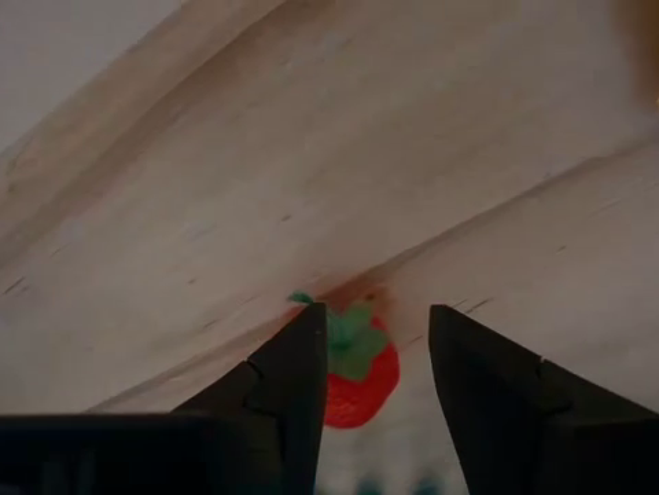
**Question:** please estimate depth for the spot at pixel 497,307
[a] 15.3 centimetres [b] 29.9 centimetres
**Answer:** a

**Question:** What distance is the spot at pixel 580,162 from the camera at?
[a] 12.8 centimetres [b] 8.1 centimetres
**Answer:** a

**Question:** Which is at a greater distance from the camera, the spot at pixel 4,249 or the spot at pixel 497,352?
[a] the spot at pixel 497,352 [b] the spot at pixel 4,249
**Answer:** b

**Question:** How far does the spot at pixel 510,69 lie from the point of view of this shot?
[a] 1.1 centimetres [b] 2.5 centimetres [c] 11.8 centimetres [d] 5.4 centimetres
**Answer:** c

